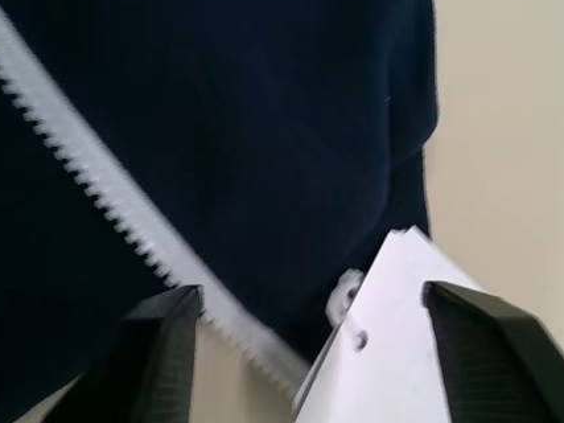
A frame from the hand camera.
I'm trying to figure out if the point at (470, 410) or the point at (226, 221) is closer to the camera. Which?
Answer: the point at (470, 410)
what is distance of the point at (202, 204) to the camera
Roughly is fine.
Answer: about 12 centimetres
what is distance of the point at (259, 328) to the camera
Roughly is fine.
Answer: about 13 centimetres
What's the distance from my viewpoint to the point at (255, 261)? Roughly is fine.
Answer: about 13 centimetres
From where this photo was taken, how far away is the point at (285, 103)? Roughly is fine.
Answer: about 13 centimetres
